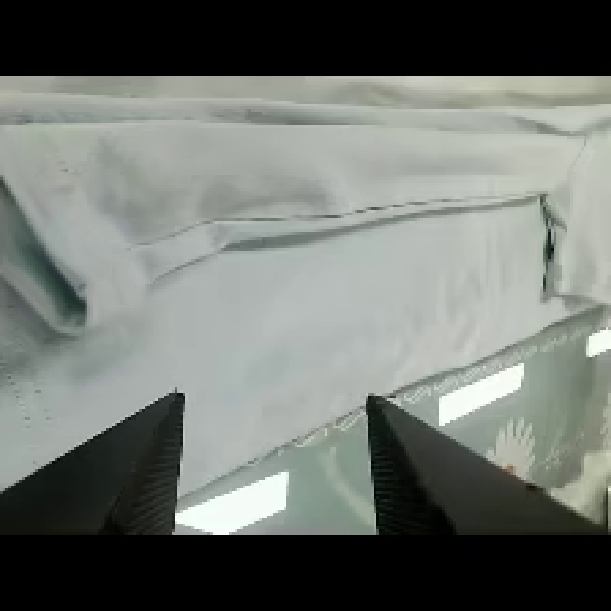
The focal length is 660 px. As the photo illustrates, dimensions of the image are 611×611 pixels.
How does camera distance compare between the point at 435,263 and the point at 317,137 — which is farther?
the point at 435,263

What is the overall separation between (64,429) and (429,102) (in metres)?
0.261

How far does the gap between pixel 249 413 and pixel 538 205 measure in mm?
315

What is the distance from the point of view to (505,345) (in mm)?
493

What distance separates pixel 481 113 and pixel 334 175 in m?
0.148

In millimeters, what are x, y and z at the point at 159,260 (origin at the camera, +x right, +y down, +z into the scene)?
(-47, -21, 246)

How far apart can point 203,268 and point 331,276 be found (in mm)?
83

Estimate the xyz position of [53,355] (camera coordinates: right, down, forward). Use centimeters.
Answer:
(-7.8, 1.3, 22.0)

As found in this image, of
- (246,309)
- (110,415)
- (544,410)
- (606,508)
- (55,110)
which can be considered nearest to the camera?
(55,110)

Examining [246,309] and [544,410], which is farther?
[544,410]

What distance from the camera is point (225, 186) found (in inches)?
10.40

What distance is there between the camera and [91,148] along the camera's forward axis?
218 millimetres

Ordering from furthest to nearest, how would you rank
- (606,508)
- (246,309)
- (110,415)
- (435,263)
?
(606,508), (435,263), (246,309), (110,415)

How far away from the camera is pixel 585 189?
56.0 cm

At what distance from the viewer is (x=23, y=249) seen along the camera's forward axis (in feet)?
0.679

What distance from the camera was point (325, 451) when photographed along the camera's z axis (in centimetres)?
34.5

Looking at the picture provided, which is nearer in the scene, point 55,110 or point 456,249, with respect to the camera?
point 55,110

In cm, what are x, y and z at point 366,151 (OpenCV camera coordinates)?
(4.1, -8.3, 32.9)

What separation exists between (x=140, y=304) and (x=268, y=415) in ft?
0.308

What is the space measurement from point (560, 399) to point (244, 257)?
1.430 feet

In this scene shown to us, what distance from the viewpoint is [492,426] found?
500 mm

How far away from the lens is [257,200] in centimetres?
27.9

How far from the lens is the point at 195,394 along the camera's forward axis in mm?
270
